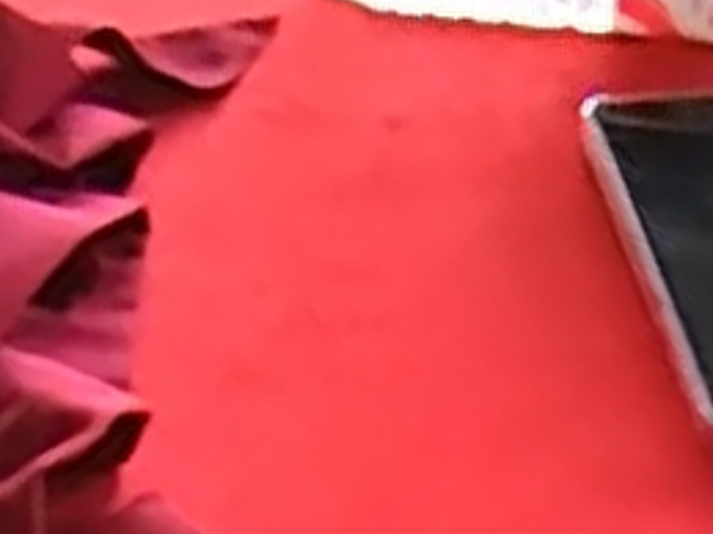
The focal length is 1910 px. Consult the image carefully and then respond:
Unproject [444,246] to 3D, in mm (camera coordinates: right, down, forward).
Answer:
(25, -6, 550)

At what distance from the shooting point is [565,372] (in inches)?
19.69

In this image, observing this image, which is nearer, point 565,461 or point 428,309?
point 565,461

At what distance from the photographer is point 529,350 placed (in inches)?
20.05

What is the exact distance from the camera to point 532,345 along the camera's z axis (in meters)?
0.511

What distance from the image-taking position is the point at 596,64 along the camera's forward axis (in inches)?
25.19

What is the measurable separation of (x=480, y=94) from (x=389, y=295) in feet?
0.380

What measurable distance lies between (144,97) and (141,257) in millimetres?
91

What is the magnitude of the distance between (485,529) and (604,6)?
25.0cm

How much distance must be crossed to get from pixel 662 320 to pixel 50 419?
166 millimetres

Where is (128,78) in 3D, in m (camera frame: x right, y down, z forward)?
(-0.071, -0.059, 0.616)

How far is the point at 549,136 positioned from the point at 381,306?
102 mm

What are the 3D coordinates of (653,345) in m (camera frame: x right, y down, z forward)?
(0.078, 0.020, 0.500)

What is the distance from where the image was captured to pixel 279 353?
0.510 metres

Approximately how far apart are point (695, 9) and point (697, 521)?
0.738 feet

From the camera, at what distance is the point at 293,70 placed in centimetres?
63.5

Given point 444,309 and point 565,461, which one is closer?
point 565,461

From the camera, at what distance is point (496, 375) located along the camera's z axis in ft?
1.650

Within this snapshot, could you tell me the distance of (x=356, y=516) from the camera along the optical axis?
0.462 meters

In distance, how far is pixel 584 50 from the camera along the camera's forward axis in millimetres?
646
